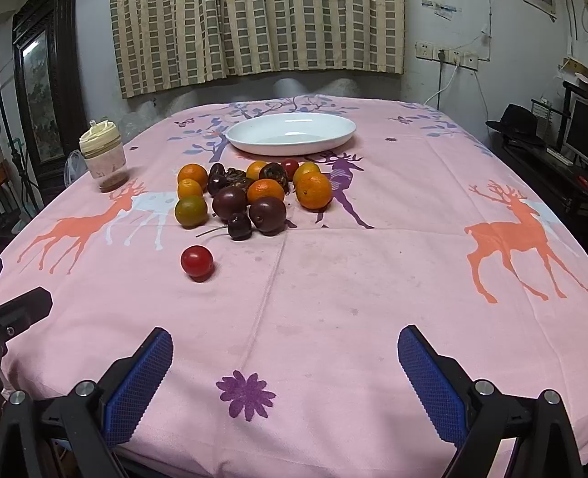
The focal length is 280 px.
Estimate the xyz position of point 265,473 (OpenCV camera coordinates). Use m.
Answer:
(-0.014, 0.127, 0.112)

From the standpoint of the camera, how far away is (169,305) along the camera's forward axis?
22.1 cm

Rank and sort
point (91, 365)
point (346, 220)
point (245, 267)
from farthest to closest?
point (346, 220)
point (245, 267)
point (91, 365)

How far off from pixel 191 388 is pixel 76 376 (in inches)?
4.22

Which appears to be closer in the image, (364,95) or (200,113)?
(200,113)

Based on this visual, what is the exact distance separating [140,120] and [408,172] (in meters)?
1.458

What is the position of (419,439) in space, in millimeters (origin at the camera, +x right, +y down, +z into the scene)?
(72, 112, 116)

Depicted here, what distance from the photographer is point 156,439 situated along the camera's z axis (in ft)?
0.396

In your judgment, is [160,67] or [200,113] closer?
[200,113]

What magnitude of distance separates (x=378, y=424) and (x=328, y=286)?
0.403 ft

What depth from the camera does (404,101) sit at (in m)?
1.171

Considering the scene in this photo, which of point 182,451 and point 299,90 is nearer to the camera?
point 182,451

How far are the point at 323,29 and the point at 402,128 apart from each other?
2.512 ft

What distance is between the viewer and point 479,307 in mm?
193

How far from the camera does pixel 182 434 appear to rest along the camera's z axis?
0.124 m

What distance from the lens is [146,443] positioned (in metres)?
0.119

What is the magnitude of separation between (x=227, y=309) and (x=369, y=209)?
0.664 ft

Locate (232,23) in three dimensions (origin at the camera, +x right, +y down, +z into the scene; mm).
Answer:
(-247, -899, 887)

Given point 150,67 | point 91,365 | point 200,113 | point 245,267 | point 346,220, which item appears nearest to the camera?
point 91,365

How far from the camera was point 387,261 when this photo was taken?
250mm

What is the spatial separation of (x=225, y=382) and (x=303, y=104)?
77.9 cm

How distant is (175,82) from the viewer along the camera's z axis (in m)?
1.161

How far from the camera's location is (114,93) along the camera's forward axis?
48.43 inches
